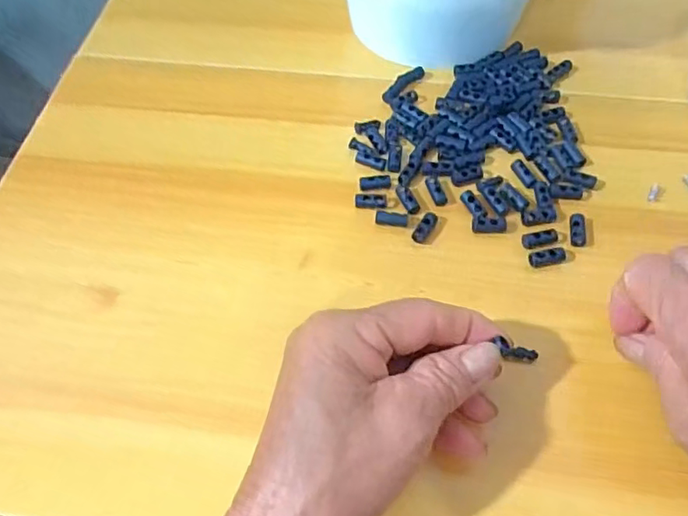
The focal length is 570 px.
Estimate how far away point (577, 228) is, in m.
0.307
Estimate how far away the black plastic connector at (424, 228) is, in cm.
31.2
